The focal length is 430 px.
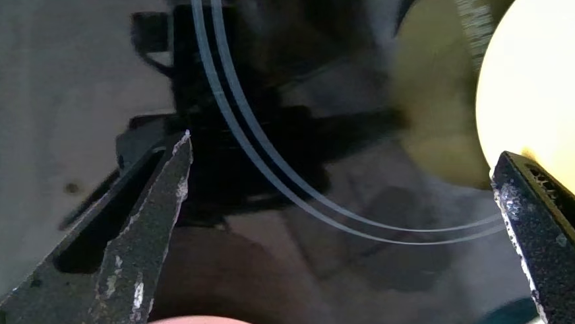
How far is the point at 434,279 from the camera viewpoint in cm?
17.8

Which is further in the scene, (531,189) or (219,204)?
(219,204)

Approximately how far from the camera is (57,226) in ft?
0.46

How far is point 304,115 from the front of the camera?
0.15 meters

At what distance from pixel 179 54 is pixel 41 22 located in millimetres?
38

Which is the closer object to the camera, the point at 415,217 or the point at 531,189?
the point at 531,189

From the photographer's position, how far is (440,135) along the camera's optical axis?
160 millimetres

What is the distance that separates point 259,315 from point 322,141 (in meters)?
0.07

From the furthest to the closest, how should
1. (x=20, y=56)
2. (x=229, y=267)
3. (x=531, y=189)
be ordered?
(x=229, y=267), (x=20, y=56), (x=531, y=189)

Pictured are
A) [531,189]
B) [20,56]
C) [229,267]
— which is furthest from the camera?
[229,267]

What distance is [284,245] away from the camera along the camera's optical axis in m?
0.16

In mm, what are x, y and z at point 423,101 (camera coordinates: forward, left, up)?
(154, -50, 22)

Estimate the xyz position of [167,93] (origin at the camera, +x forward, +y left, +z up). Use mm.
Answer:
(135, 37, 21)

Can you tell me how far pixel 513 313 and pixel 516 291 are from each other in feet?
0.04

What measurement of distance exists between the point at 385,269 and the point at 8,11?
153 mm

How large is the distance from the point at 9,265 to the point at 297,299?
3.94 inches

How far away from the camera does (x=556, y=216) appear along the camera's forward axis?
0.09m

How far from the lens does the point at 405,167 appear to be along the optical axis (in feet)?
0.53

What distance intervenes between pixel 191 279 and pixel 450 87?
0.12 m

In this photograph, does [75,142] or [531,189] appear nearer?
[531,189]

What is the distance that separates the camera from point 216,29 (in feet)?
0.43

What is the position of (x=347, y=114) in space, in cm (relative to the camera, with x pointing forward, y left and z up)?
(15.0, -2.1, 1.7)

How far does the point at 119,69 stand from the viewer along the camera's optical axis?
0.13m
